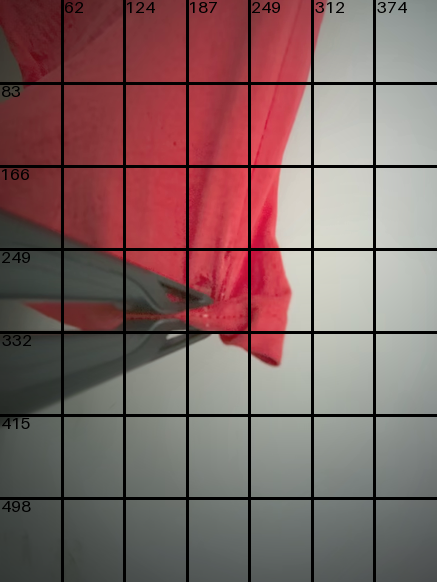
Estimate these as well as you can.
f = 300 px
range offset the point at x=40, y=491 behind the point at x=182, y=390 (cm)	6.6
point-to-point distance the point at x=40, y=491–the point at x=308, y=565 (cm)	37.5
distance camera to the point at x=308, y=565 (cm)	25.4
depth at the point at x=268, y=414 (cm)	29.2
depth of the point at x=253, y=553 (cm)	27.3
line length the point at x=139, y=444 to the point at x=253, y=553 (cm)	16.9
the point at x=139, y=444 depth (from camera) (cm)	34.7
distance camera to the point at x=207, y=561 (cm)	28.9
